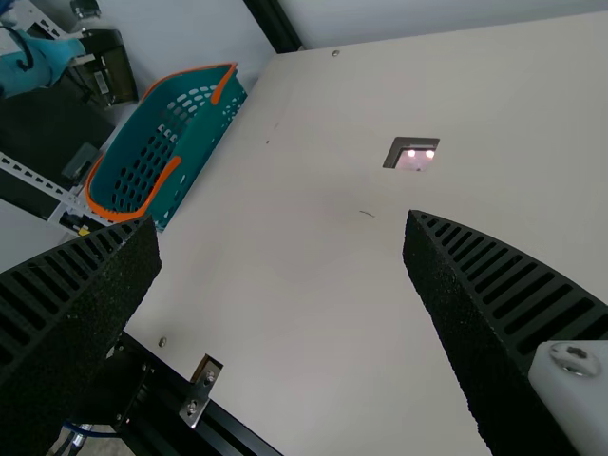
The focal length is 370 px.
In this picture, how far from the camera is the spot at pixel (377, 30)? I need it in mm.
About 658 millimeters
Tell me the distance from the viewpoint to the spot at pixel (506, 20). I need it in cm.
About 54 centimeters
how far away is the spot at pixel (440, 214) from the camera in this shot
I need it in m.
About 0.42 meters
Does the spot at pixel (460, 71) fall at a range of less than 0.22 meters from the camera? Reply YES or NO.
NO
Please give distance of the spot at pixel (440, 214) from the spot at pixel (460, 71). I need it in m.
About 0.22 meters
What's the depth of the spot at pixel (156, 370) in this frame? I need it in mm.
About 526 millimeters
